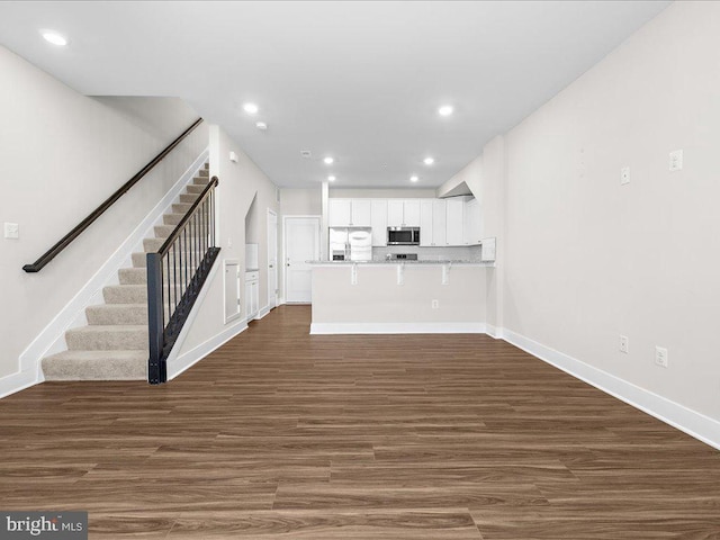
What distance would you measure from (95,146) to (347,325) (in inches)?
146

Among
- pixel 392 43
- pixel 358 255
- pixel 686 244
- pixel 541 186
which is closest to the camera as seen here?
pixel 686 244

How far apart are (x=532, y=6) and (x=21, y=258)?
4.28m

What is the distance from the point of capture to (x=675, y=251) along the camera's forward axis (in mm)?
2330

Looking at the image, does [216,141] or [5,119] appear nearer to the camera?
[5,119]

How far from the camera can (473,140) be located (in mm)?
5094

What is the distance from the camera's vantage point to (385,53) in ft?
9.55

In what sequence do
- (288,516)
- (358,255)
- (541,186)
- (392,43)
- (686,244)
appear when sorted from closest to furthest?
(288,516), (686,244), (392,43), (541,186), (358,255)

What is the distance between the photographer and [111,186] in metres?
4.07

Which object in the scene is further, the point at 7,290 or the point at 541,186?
the point at 541,186

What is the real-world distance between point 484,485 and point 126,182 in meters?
4.68

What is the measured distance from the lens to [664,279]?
2418 mm

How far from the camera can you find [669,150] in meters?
2.38

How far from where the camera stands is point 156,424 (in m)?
2.34

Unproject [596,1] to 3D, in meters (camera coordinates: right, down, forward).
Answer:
(1.52, -1.72, 2.32)

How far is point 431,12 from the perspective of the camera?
243 cm

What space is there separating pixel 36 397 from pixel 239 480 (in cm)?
220

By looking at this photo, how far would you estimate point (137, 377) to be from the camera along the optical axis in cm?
324

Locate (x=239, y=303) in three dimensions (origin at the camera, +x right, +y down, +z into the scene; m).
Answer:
(-1.79, 0.49, 5.37)

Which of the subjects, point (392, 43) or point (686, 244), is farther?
point (392, 43)

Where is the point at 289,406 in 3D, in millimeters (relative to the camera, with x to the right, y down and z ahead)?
(-509, 990, 2625)

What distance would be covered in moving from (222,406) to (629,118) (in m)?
3.70

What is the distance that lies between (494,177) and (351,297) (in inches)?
104
